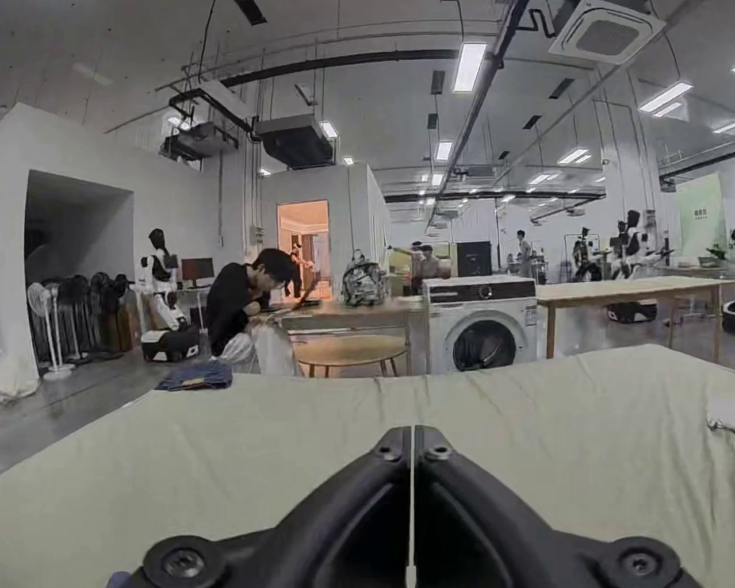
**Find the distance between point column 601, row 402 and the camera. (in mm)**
696mm

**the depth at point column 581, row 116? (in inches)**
241in

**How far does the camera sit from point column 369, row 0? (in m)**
3.83m

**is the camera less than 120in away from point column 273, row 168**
no

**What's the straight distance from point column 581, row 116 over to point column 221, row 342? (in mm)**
8772mm

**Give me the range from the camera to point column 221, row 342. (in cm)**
183cm

